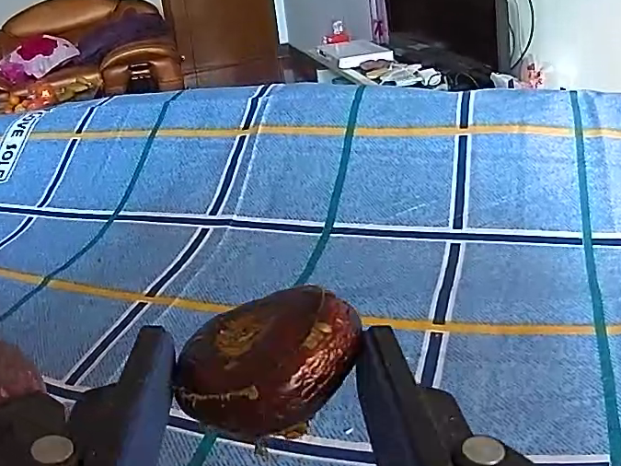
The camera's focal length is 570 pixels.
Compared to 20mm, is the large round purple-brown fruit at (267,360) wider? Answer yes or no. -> yes
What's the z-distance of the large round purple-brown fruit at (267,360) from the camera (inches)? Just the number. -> 4
